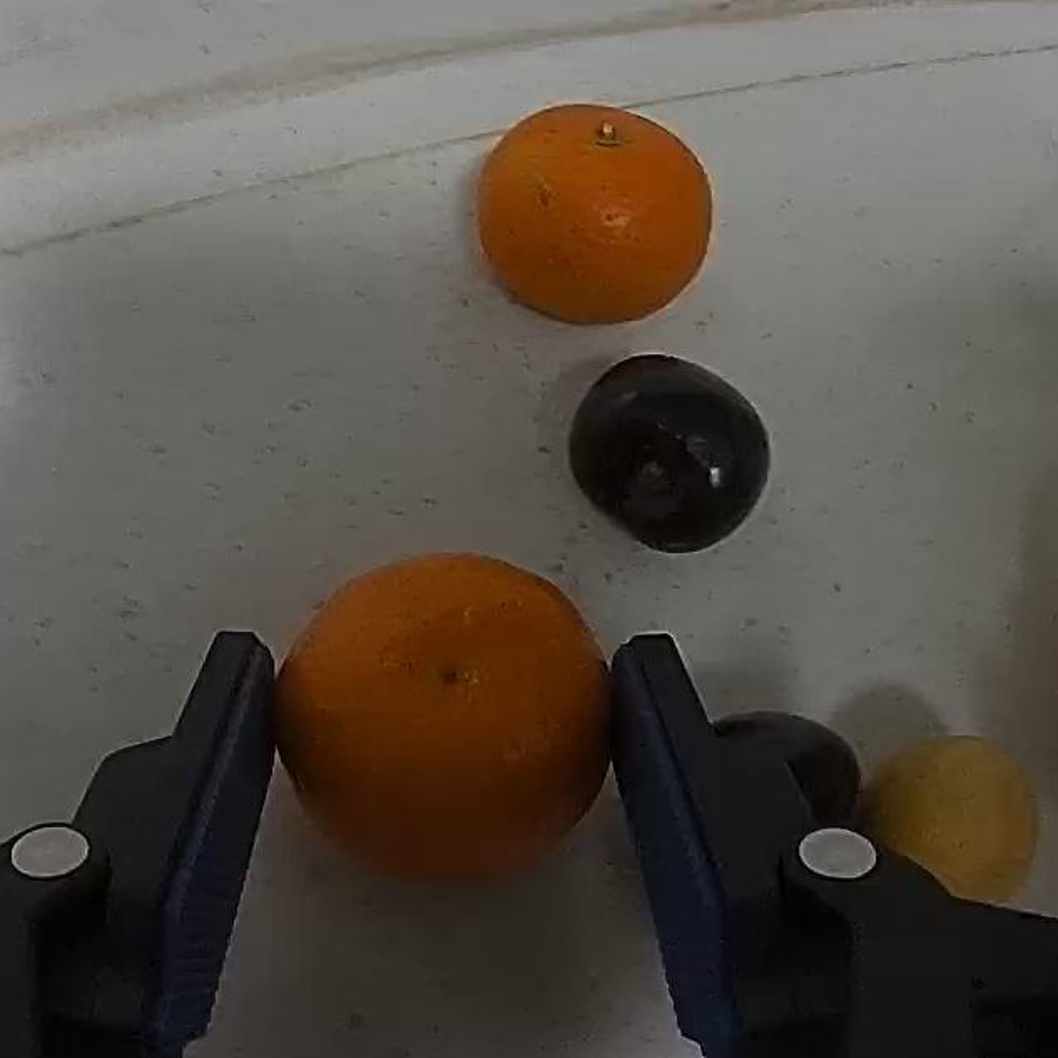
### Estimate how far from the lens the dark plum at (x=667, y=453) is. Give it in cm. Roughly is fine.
About 14 cm.

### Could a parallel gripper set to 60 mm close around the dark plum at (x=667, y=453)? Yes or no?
Yes

